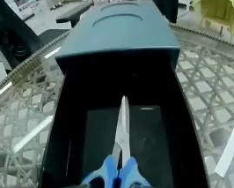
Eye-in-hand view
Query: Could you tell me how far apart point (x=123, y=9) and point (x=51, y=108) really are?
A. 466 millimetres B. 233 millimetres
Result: B
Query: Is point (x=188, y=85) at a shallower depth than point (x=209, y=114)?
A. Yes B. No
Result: B
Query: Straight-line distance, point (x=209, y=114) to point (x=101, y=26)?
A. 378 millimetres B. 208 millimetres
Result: B
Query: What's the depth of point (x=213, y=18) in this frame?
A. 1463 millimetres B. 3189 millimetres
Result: A
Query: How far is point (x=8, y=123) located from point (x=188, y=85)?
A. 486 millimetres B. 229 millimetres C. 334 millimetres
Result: C
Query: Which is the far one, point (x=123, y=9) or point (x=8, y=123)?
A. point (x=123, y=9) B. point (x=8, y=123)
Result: A
